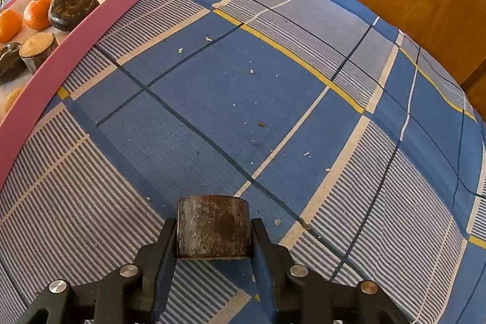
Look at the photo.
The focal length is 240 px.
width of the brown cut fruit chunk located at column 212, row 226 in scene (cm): 3.3
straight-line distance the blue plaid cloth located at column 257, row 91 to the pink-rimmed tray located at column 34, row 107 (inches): 6.4
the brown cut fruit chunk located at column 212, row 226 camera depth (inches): 3.9
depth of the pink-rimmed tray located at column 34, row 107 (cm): 13.3
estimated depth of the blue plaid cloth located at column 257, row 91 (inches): 6.6
